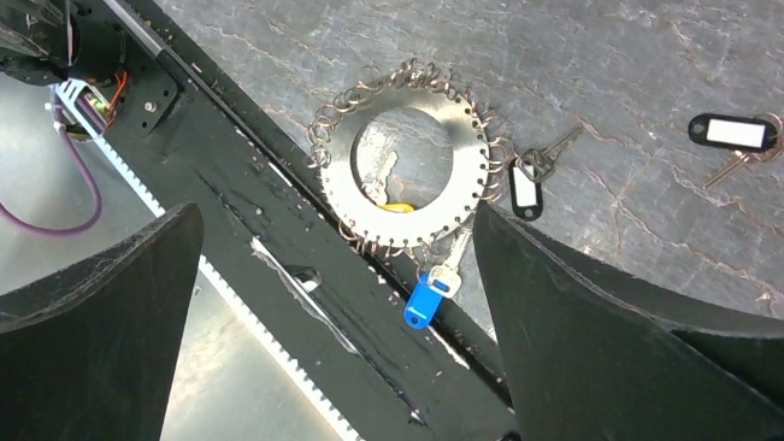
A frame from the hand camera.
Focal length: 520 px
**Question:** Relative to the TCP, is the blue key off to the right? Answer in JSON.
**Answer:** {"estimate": true}

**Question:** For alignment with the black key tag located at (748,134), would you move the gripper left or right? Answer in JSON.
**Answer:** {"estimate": "right"}

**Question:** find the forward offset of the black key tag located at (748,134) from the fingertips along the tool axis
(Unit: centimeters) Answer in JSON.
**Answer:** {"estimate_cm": 13.8}

